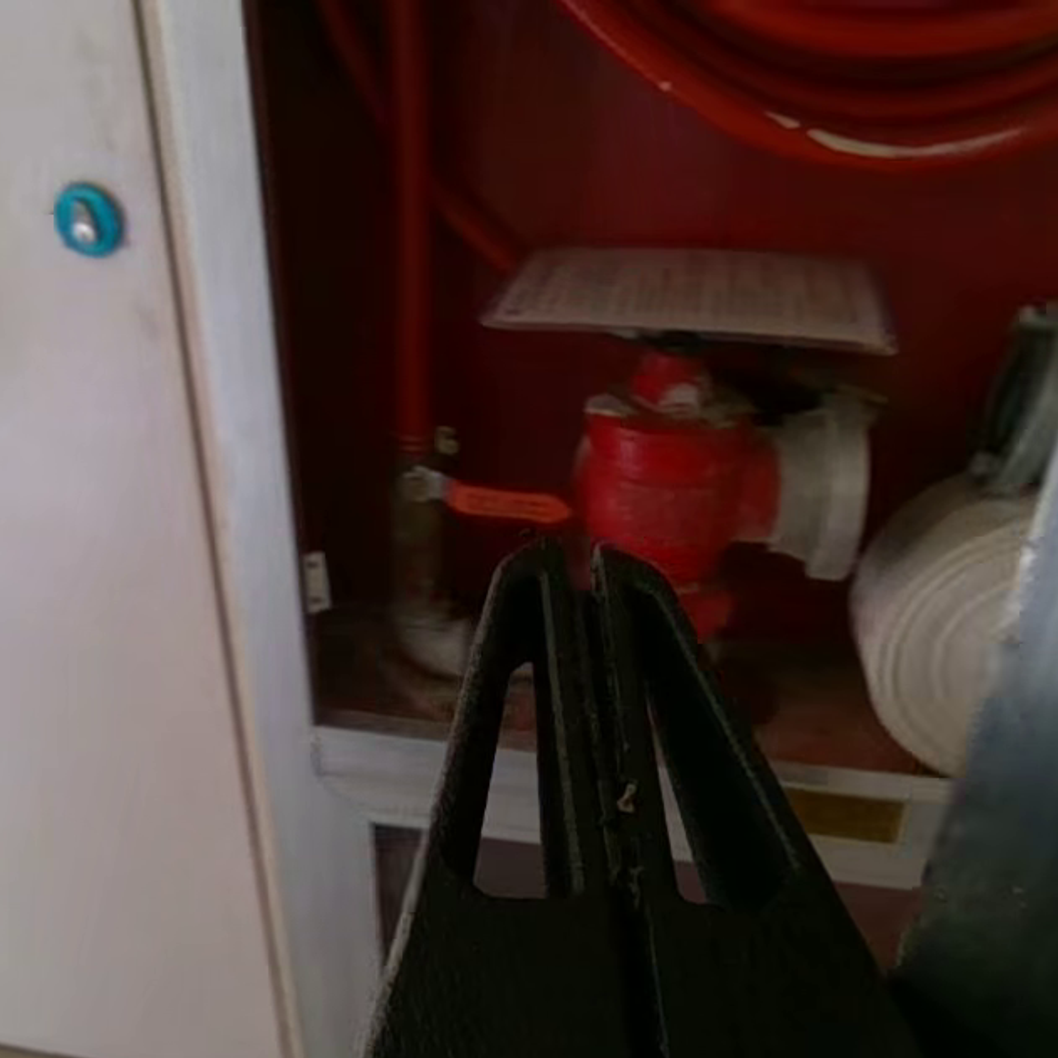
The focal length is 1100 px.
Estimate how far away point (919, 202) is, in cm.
61.8
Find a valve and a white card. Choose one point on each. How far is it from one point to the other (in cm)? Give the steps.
Valve: pixel (668, 487), depth ≈ 60.9 cm
White card: pixel (691, 297), depth ≈ 56.5 cm
Gap in the image plane ≈ 9.3 cm
Depth gap = 60.9 - 56.5 = 4.4 cm
Total distance = √(gap in the image plane² + depth gap²) = √(9.3² + 4.4²) = 10.3 cm
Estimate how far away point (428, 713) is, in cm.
71.8
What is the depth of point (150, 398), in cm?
83.3
